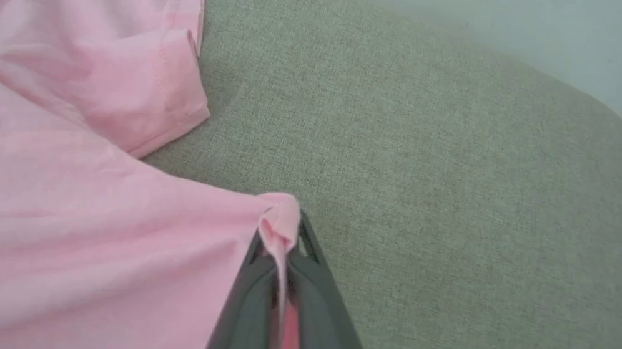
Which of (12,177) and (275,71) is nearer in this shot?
(12,177)

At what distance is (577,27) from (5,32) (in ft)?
1.82

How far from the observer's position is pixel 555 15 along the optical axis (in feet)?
1.28

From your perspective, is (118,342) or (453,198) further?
(453,198)

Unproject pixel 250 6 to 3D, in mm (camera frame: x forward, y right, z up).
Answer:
(225, -43, 119)

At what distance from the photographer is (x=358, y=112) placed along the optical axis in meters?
0.20

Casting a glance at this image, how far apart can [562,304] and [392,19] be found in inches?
9.14

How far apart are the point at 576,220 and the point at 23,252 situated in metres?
0.33

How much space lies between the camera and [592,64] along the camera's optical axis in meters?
0.43

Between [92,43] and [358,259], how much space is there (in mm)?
202

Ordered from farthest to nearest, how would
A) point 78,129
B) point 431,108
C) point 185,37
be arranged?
point 431,108, point 185,37, point 78,129

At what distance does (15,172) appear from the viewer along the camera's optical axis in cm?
13.7

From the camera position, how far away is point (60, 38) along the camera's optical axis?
7.09 inches

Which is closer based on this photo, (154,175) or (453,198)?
(154,175)

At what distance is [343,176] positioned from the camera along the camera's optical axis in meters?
0.18

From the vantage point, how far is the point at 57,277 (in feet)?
0.42

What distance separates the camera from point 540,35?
16.32 inches

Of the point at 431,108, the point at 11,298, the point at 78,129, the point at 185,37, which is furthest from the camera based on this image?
the point at 431,108

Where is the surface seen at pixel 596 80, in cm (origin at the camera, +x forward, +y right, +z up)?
(43.8, 38.1, 12.6)

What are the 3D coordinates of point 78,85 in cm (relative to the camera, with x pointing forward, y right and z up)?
(17.2, -13.5, 5.2)

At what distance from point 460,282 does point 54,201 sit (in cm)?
21.7

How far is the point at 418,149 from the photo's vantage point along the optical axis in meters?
0.20

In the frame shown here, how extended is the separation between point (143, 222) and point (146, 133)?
5.4 centimetres
